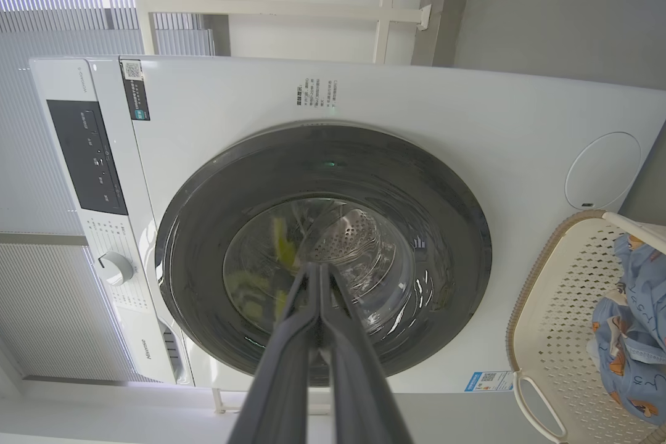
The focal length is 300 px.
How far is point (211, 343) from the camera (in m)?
0.505
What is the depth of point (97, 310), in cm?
200.5
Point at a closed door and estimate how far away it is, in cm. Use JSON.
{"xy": [446, 204], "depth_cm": 36.8}
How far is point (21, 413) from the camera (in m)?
2.186
